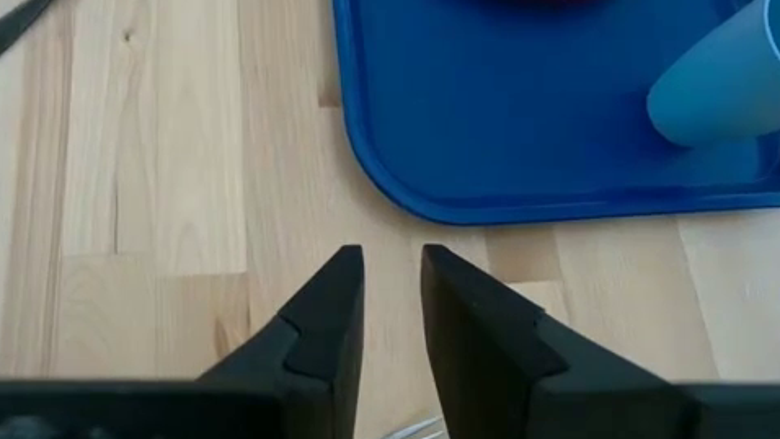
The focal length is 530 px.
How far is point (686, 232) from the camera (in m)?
0.356
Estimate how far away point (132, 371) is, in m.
0.271
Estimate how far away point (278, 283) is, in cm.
29.7
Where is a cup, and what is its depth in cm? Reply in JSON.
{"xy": [777, 70], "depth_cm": 27.8}
